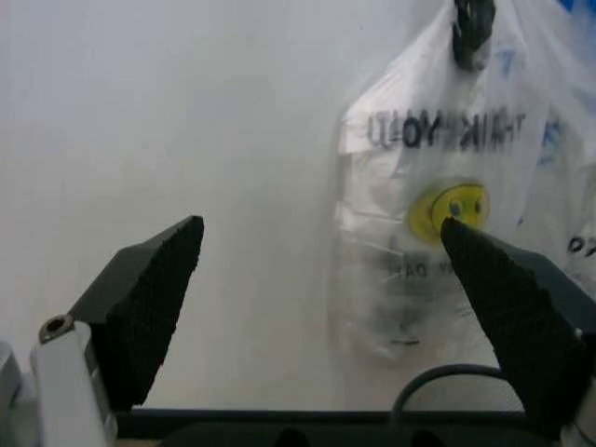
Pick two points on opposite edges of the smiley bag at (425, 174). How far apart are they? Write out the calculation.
Actual span ≈ 28.3 cm
Edges: (339, 156), (526, 195)
Span in the image = √((526 - 339)² + (195 - 156)²) = 191 px
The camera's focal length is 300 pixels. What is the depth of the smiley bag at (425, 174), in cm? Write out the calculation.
Depth = focal length · actual span / span in the image = 300 · 28.3 / 191 = 44.5 cm
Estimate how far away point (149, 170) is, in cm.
46.6
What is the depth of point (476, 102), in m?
0.42
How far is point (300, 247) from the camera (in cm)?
49.1
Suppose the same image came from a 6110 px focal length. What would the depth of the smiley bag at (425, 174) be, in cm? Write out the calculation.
Depth = focal length · actual span / span in the image = 6110 · 28.3 / 191 = 905.3 cm
